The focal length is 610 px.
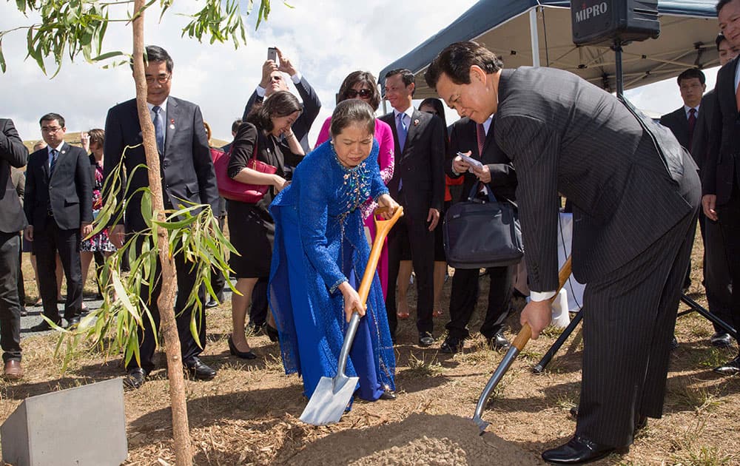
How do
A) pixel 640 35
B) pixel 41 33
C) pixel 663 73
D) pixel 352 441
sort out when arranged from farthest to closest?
pixel 663 73 → pixel 640 35 → pixel 352 441 → pixel 41 33

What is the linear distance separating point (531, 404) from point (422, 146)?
213 cm

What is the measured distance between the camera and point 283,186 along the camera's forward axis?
4.26 metres

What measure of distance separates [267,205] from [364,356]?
5.55 feet

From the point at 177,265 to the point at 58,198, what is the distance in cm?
268

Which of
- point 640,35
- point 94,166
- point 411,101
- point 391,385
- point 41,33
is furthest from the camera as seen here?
point 94,166

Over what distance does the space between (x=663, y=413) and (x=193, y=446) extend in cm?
226

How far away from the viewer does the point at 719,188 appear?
11.7 feet

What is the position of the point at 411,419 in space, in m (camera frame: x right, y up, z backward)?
(0.17, -0.79, -2.60)

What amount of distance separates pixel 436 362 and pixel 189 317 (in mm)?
1681

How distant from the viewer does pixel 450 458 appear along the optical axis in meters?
2.26

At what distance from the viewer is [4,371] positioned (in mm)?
4258

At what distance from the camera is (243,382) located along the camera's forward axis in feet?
12.9

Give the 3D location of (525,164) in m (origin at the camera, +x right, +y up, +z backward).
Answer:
(0.57, 0.25, -2.24)

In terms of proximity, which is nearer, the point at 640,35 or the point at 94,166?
the point at 640,35

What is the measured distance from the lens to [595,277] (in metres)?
2.42

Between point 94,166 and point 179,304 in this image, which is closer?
point 179,304

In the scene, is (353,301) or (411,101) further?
(411,101)

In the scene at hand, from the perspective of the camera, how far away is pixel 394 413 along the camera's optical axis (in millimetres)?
3176

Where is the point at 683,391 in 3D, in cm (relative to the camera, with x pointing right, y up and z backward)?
(164, -83, -322)

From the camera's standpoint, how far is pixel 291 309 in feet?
10.8

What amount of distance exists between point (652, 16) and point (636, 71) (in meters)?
7.57

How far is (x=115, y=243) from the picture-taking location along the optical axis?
11.8 feet
